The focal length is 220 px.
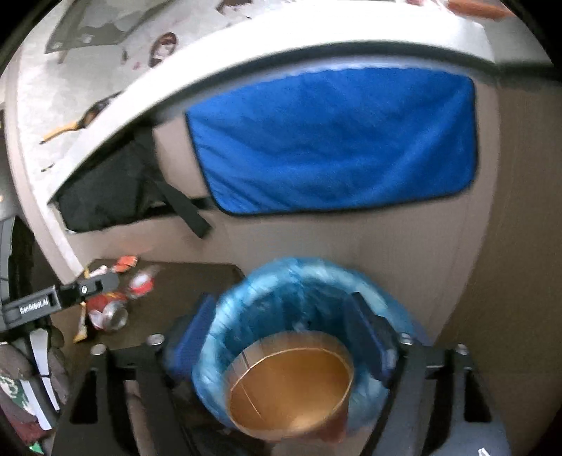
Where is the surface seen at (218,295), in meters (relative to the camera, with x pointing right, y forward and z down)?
(-0.092, 0.311, 0.088)

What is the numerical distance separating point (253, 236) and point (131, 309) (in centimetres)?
26.4

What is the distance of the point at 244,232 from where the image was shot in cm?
32.9

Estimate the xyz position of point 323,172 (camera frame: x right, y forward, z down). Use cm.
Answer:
(5.0, 23.5, -7.4)

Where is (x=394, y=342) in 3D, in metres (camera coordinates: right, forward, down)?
(0.045, 0.068, 0.041)

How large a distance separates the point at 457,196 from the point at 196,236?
41.5cm

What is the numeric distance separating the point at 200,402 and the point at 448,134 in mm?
407

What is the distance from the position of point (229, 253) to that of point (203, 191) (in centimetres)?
11.5

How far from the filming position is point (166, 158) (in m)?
0.287

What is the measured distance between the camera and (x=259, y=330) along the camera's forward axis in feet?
0.968

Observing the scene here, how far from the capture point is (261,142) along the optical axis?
0.763ft

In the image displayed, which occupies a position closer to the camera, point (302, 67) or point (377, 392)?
point (377, 392)

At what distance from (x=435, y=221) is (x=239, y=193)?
0.271 m

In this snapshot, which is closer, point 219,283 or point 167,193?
point 167,193

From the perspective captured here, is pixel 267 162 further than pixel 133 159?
No

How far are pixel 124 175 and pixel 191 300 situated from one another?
266 millimetres

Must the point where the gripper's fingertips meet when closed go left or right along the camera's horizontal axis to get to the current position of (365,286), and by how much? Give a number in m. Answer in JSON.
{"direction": "right", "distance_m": 0.105}

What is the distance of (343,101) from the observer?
184 mm

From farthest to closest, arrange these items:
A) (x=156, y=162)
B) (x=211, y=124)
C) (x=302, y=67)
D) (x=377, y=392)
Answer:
1. (x=156, y=162)
2. (x=211, y=124)
3. (x=302, y=67)
4. (x=377, y=392)

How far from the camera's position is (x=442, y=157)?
0.605 feet

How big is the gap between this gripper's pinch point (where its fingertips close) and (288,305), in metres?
0.190

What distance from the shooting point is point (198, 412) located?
16.3 centimetres

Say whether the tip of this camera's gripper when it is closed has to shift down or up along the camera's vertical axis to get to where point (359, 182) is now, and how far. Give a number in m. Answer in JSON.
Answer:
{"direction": "up", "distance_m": 0.099}

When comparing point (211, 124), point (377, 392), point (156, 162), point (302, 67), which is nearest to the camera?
point (377, 392)

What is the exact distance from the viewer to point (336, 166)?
0.227m

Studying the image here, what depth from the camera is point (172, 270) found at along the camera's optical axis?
390 millimetres

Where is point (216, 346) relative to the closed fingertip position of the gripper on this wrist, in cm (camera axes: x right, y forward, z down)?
(-7.6, 9.7, 9.3)
